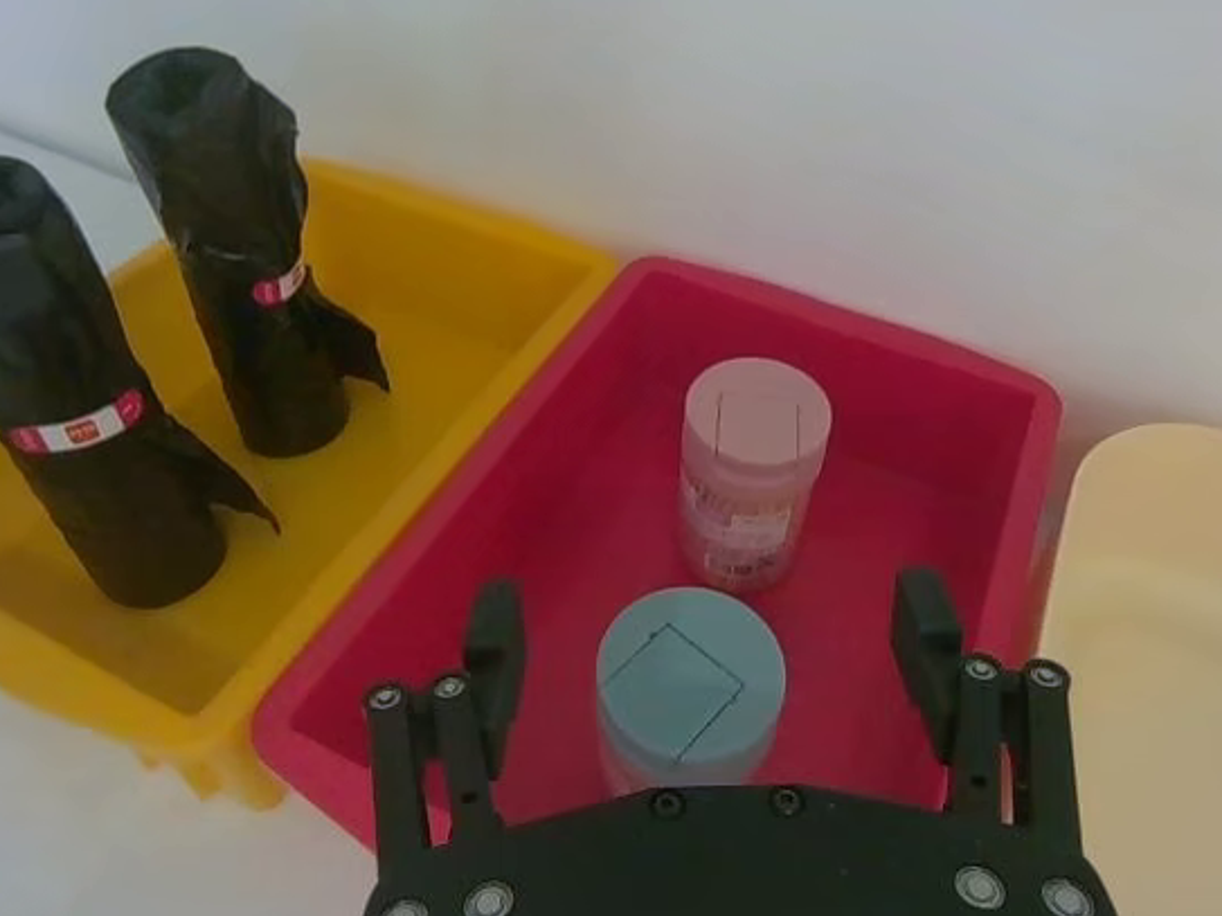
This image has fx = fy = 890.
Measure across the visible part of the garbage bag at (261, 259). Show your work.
Actual span ≈ 16.1 cm
Endpoints: (175, 51), (335, 435)
Span in the image = √((335 − 175)² + (435 − 51)²) = 416 px
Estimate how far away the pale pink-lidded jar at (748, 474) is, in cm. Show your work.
Actual span ≈ 4.4 cm
Endpoints: (683, 466), (812, 482)
Span in the image = √((812 − 683)² + (482 − 466)²) = 130 px
Depth = focal length × actual span ÷ span in the image = 890 × 4.4 ÷ 130 = 30.1 cm
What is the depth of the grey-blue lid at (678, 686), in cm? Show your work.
Actual span ≈ 4.8 cm
Endpoints: (599, 686), (784, 686)
Span in the image = 784 − 599 = 185 px
Depth = focal length × actual span ÷ span in the image = 890 × 4.8 ÷ 185 = 23.1 cm
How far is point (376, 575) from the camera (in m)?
0.261
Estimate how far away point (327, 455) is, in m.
0.380
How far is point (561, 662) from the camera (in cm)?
32.1
